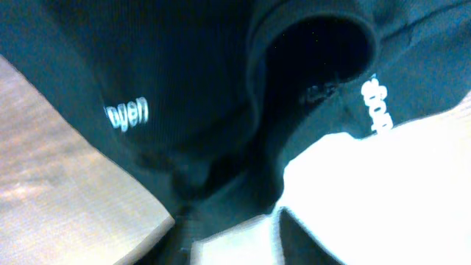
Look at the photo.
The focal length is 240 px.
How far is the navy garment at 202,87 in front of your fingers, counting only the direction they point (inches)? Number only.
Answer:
1.9
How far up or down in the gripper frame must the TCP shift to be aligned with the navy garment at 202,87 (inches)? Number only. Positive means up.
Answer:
1.5
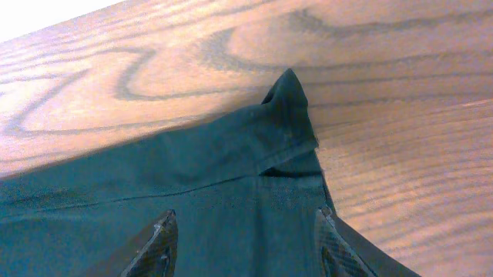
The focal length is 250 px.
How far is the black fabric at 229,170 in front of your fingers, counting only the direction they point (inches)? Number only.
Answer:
3.7
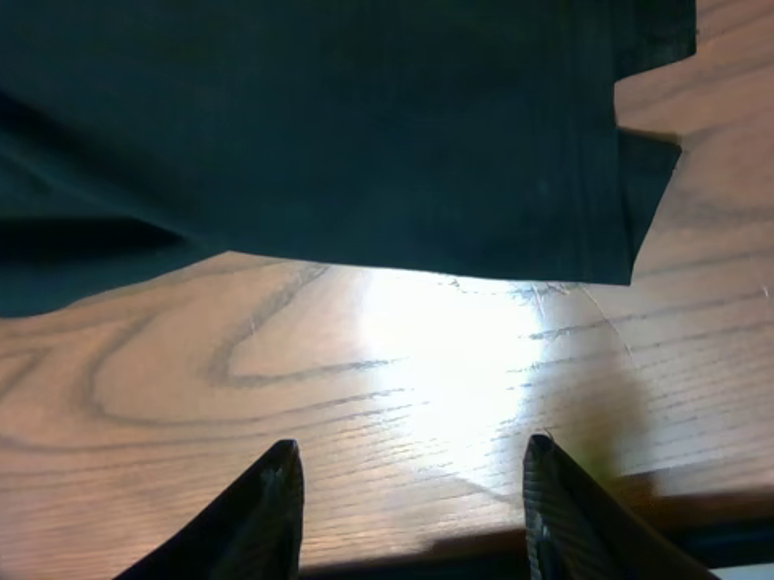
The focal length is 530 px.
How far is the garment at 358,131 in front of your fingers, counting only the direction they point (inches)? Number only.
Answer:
6.0
